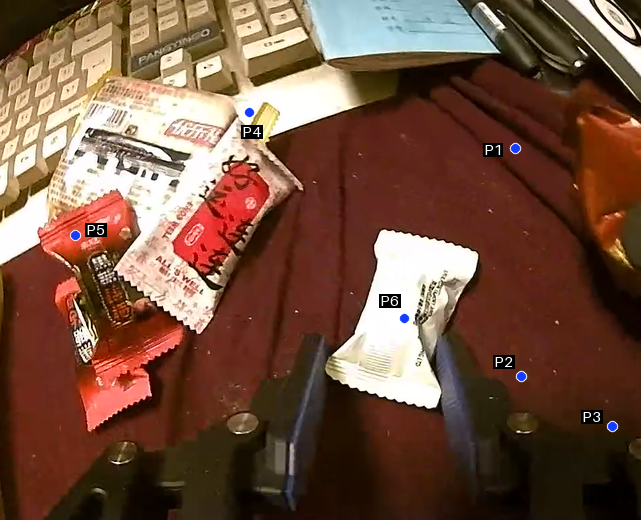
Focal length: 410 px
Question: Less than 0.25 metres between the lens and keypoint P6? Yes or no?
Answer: yes

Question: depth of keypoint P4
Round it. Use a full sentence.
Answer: From the viewpoint of this photo, keypoint P4 is 0.19 metres away.

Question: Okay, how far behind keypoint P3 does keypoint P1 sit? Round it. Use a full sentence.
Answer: The difference in camera distance, keypoint P1 minus keypoint P3, is 0.05 metres.

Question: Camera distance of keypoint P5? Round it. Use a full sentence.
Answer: The scene depth at keypoint P5 is 0.13 metres.

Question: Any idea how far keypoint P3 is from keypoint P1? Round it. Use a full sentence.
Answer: As the crow flies, keypoint P3 to keypoint P1 is 0.12 metres.

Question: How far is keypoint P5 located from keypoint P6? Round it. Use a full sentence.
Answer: Measured point to point, keypoint P5 and keypoint P6 are 0.12 metres apart.

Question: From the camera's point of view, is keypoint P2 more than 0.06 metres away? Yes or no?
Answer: yes

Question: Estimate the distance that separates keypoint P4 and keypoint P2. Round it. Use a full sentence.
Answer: The real-world distance between keypoint P4 and keypoint P2 is approximately 0.16 metres.

